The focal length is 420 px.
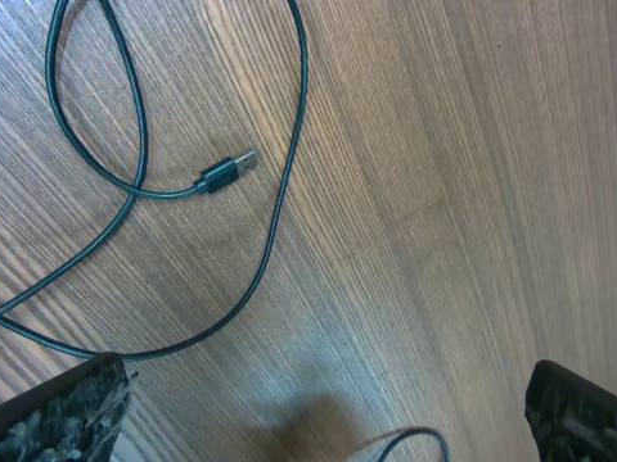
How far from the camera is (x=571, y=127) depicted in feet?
1.038

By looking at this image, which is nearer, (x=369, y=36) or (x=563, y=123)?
(x=369, y=36)

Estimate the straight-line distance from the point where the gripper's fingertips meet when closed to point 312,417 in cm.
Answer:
21.7

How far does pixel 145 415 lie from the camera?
23.9 centimetres

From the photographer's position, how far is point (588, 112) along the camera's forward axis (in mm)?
320

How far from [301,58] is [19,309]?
0.602ft

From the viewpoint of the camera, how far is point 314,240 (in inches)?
9.91

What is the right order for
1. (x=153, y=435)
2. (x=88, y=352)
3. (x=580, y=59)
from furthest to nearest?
(x=580, y=59), (x=153, y=435), (x=88, y=352)

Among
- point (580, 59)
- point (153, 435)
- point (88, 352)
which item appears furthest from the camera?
point (580, 59)

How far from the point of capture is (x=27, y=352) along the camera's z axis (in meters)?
0.206

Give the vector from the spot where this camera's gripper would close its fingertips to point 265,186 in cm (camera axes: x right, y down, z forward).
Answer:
(-2.8, -5.8, 13.6)

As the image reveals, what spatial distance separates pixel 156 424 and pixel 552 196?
0.331 m

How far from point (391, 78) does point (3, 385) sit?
25.7cm

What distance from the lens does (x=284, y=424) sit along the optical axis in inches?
11.05

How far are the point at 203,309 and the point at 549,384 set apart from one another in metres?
0.187

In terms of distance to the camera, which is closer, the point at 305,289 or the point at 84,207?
the point at 84,207

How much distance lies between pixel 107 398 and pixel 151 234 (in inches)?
5.27

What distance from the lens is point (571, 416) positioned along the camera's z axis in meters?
0.076

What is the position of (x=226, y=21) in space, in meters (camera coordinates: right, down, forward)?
(-0.039, -0.100, 0.201)

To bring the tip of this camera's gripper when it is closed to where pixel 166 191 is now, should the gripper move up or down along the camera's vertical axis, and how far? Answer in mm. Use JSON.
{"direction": "up", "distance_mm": 53}

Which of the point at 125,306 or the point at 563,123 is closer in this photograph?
the point at 125,306

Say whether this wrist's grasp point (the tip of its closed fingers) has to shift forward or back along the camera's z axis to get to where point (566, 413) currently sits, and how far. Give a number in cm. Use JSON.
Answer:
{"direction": "back", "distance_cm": 1.7}

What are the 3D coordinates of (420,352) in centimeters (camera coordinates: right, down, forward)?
(8.7, 9.3, 31.5)

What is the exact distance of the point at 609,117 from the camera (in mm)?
332

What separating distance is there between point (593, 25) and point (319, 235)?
26.3cm

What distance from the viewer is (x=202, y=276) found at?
0.230 metres

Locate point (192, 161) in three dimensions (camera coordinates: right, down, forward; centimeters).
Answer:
(-5.8, -3.5, 21.2)
